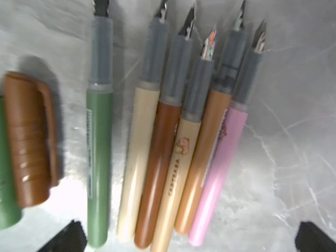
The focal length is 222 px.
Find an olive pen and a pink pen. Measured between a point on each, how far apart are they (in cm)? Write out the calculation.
Olive pen: at (99, 156), depth ≈ 10.7 cm
Pink pen: at (218, 169), depth ≈ 12.0 cm
Gap in the image plane ≈ 6.0 cm
Depth gap = 12.0 − 10.7 = 1.3 cm
Distance = √(gap in the image plane² + depth gap²) = √(6.0² + 1.3²) = 6.1 cm
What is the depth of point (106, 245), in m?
0.127
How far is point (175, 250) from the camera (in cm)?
13.8
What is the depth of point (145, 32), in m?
0.108
